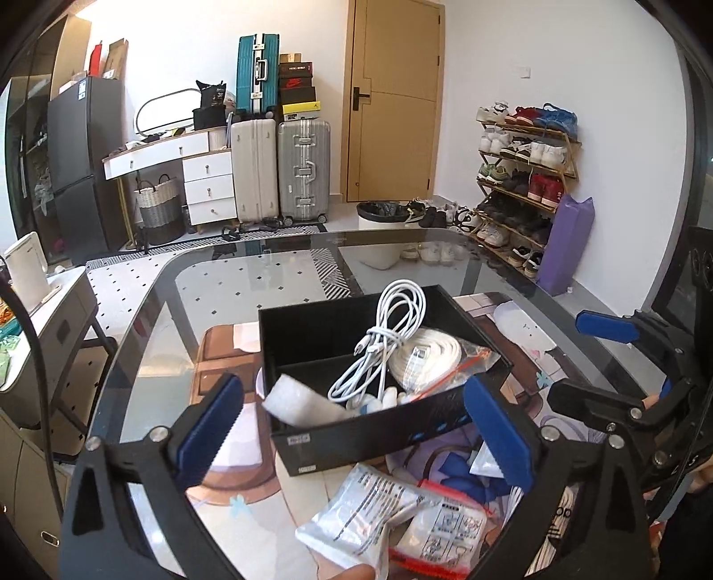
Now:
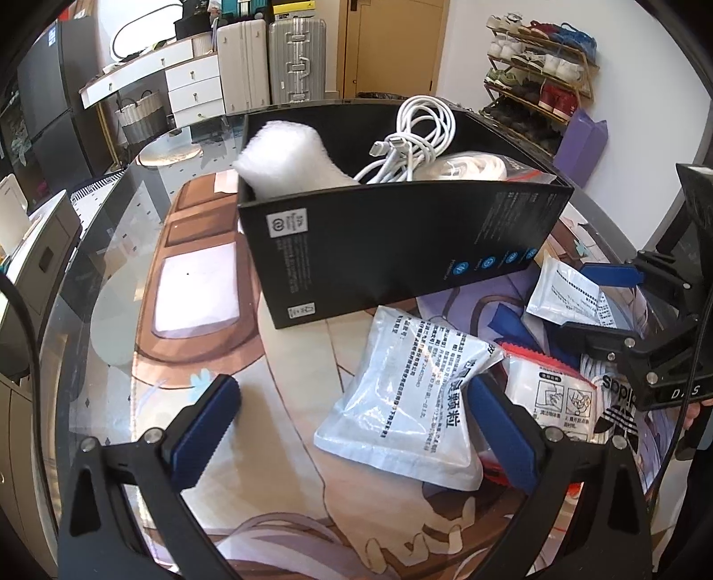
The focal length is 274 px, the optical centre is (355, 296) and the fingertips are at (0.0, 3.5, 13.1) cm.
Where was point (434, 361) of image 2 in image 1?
[381, 503]
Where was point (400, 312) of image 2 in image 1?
[368, 469]
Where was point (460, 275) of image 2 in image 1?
[418, 439]
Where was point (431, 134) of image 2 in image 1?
[404, 319]
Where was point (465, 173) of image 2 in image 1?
[429, 355]
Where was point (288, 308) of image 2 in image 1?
[299, 468]
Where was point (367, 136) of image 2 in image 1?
[354, 329]
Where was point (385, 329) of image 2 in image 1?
[355, 479]
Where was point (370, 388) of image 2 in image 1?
[334, 513]
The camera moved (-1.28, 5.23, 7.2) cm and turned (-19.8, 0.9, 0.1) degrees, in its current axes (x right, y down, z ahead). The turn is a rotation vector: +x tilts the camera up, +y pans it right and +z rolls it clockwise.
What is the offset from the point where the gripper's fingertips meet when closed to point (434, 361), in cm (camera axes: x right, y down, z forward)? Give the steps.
Same point in image 1: (381, 503)
Lens distortion: too large to triangulate
Depth by eye ≈ 11.2 cm
Right of the camera ≈ 3.4 cm
Down from the camera ≈ 2.8 cm
Offset = (right, down, depth) - fingertips = (3.4, 2.8, 11.2) - (0.0, 3.5, 13.1) = (3.4, -0.7, -1.9) cm
If I closed now, would that point be between the fingertips? maybe
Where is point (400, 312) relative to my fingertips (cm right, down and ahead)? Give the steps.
Same point in image 1: (368, 469)
Lens distortion: too large to triangulate
Depth by eye ≈ 13.2 cm
Right of the camera = (x - centre x) × depth / focal length = (400 - 355) × 13.2 / 274 = 2.2 cm
Down from the camera = (y - centre y) × depth / focal length = (312 - 296) × 13.2 / 274 = 0.8 cm
Offset = (right, down, depth) - fingertips = (2.2, 0.8, 13.2) - (0.0, 3.5, 13.1) = (2.2, -2.7, 0.1) cm
If I closed now, would that point be between the fingertips? no
